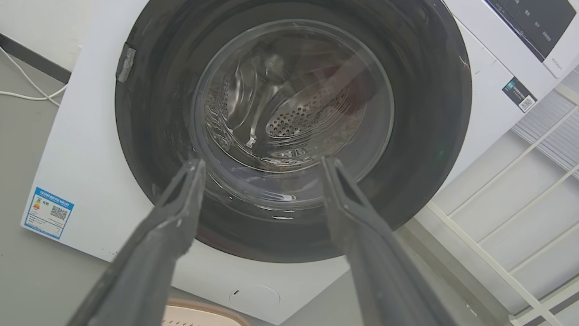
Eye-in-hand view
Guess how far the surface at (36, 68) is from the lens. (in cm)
87.5 cm
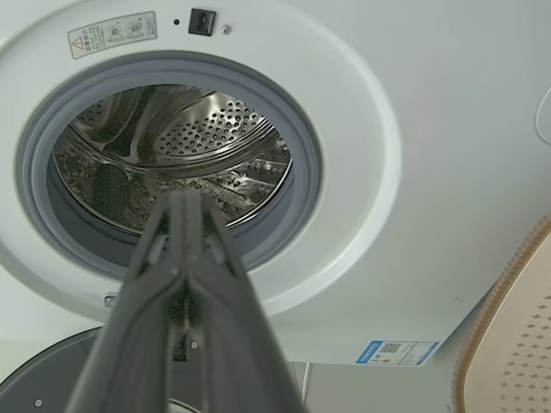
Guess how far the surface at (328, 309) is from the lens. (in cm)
69.4 cm
